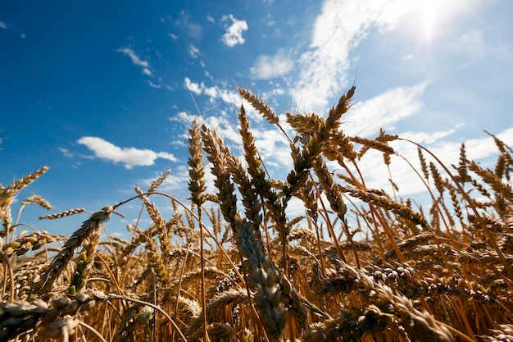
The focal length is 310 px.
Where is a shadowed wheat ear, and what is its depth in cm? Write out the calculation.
Location: (71, 248)
Edges: (34, 292), (108, 206)
Size in pixels = √((108 − 34)² + (292 − 206)²) = 113 px
Real size ≈ 7.5 cm
Depth = focal length × real size ÷ size in pixels = 310 × 7.5 ÷ 113 = 20.6 cm
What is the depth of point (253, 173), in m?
0.22
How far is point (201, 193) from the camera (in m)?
0.26
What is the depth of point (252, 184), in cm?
22.3
